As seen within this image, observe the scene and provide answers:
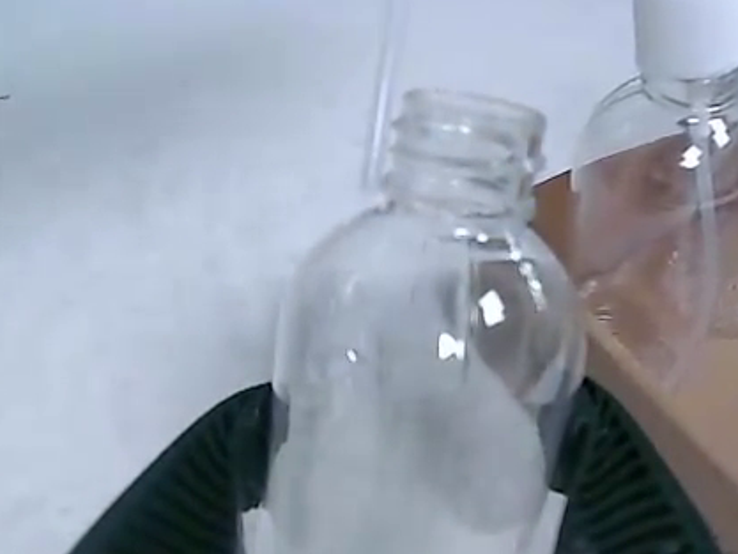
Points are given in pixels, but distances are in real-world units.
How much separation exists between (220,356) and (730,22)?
0.173m

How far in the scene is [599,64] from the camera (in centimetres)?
36.3

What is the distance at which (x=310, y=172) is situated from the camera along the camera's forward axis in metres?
0.315

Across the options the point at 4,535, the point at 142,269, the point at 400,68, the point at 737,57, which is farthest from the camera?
the point at 400,68

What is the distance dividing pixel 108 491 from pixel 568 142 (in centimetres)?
21.5

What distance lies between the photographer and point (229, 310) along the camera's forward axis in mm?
266

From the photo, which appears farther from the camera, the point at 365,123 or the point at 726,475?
the point at 365,123

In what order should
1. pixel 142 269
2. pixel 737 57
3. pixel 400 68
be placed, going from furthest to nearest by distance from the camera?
pixel 400 68, pixel 142 269, pixel 737 57

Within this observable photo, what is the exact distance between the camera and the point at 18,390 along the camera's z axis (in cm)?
24.6

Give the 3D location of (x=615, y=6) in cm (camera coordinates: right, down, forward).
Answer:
(12.4, -13.6, 40.0)

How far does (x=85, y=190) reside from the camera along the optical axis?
0.312 m

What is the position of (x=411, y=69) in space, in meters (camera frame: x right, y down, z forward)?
(0.019, -0.094, 0.366)

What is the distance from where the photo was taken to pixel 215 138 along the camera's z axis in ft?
1.091

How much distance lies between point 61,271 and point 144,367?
56 millimetres

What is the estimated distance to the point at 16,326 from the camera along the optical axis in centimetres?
26.4

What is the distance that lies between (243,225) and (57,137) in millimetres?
98

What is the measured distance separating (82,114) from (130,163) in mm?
43

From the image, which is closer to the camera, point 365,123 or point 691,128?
point 691,128

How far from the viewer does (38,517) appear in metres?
0.215

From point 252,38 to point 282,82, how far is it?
0.139ft

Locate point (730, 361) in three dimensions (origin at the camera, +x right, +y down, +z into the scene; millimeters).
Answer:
(110, 26, 237)

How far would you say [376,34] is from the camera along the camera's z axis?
388 millimetres

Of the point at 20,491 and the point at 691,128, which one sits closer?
the point at 691,128
